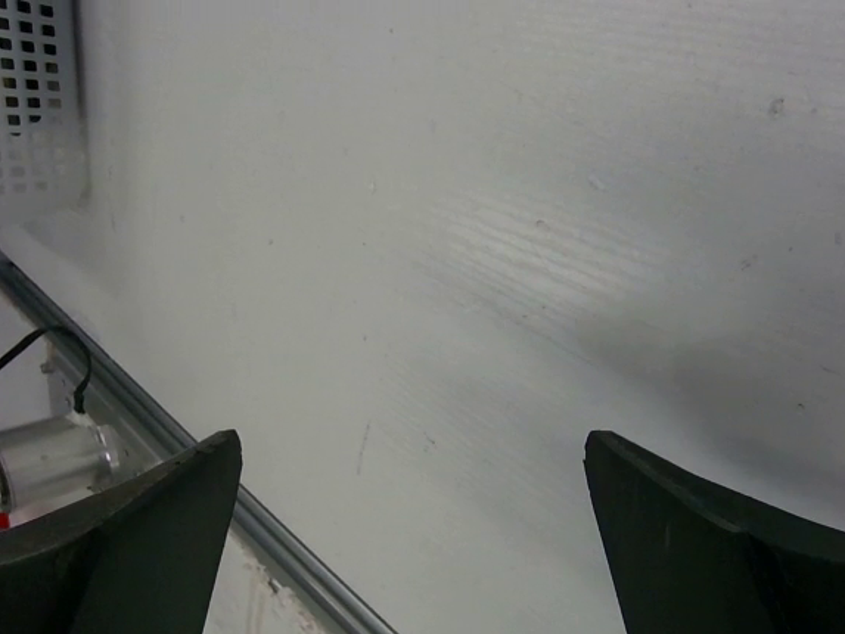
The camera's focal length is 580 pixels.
<question>State the lateral offset of the rail at x=307, y=568 with respect to the gripper tips.</question>
<answer>0.061 m left</answer>
<question>what sideways move puts the gripper in line with the bin at x=12, y=103?</question>
<answer>0.239 m left</answer>
<question>Along the gripper's pointing direction, would the rail at x=307, y=568 lie beyond a 0.11 m advance? Write 1 for yes and 0 for no.</question>
<answer>0</answer>
<question>In the direction the gripper is pointing, how far off is the bin at x=12, y=103?</question>
<answer>Approx. 0.265 m</answer>
